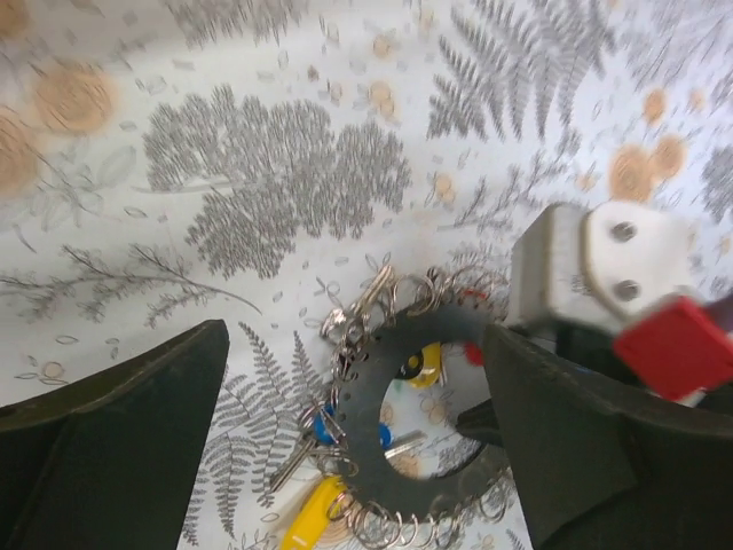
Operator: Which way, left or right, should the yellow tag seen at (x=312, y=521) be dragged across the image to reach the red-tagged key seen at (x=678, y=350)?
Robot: Right.
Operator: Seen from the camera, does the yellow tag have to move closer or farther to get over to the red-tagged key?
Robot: Closer.
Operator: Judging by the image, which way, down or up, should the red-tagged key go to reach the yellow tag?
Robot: Down.
